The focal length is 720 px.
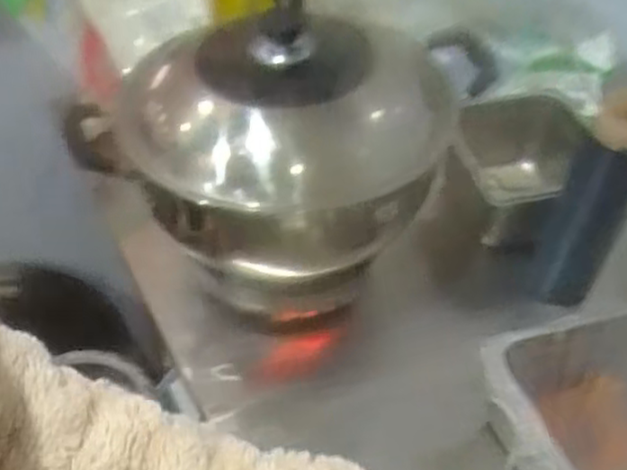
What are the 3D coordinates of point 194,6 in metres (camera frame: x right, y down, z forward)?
(-0.153, -0.288, 0.930)

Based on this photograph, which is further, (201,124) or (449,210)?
(449,210)

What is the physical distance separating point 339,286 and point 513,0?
75.5 cm

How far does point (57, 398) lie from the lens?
35.2 cm

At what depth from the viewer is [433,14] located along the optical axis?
1.23 meters

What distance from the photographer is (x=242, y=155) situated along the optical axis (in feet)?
1.99

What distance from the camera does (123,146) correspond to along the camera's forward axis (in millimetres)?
658

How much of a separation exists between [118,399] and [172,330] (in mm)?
405

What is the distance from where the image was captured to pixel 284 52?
648mm

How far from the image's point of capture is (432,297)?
31.64 inches

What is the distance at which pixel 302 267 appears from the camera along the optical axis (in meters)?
0.67

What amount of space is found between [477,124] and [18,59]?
2.090 ft

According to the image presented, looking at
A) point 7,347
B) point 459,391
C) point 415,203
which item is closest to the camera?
point 7,347

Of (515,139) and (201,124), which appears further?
(515,139)

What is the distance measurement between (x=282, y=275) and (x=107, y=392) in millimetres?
304

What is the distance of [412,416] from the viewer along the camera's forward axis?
89.4 centimetres

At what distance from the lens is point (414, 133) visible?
663mm

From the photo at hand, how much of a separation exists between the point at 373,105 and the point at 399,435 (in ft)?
1.52

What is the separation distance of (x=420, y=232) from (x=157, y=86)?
1.289 ft

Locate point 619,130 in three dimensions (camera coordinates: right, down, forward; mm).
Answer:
(254, -85, 651)

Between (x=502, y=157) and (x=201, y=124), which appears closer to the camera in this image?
(x=201, y=124)

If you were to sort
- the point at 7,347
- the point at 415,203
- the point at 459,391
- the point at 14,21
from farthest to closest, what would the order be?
the point at 14,21 > the point at 459,391 > the point at 415,203 > the point at 7,347

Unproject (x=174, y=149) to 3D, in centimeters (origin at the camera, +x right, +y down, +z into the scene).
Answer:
(-12.9, -7.8, 66.2)
